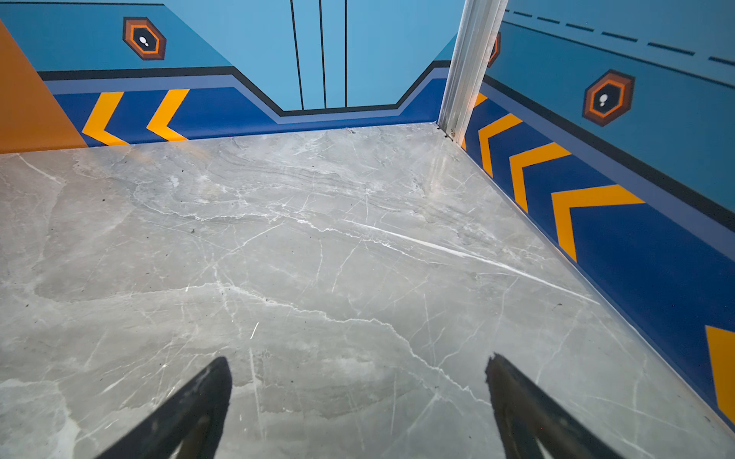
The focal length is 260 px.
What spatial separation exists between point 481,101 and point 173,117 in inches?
18.93

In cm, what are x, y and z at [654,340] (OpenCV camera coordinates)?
(27.5, 10.3, 24.0)

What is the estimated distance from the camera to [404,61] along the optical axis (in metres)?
0.41

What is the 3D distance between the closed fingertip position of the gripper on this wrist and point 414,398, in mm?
97

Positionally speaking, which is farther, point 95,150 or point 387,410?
point 95,150

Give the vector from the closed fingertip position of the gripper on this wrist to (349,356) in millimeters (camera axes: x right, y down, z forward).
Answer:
(-6, 38, 87)

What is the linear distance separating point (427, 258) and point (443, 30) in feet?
1.15

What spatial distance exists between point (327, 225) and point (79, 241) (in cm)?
23.0

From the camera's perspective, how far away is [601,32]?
0.814 feet

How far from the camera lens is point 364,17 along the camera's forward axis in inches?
14.31

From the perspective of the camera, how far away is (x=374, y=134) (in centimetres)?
40.6

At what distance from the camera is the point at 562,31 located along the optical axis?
0.28m

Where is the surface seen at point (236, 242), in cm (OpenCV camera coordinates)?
(-11.9, 1.8, 24.7)

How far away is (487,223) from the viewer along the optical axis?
0.28 meters

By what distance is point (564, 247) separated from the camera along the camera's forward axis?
12.36 inches

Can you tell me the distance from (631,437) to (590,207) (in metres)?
0.20

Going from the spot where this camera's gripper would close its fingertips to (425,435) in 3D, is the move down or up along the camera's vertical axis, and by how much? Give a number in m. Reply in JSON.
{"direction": "down", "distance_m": 0.068}

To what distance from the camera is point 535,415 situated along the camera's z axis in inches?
2.71

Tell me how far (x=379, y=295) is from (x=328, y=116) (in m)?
0.33

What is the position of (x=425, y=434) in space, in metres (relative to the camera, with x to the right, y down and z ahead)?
(0.039, 0.118, 0.153)

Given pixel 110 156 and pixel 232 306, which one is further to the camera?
pixel 110 156

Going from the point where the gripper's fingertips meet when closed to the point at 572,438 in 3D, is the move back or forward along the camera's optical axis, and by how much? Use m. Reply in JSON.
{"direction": "back", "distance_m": 0.036}

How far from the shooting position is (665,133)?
8.44 inches

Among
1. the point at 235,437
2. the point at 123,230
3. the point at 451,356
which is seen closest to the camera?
the point at 235,437

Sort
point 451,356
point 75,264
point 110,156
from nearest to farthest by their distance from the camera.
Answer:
point 451,356, point 75,264, point 110,156

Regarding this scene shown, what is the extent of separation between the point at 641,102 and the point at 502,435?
29.6cm

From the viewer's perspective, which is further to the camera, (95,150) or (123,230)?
(95,150)
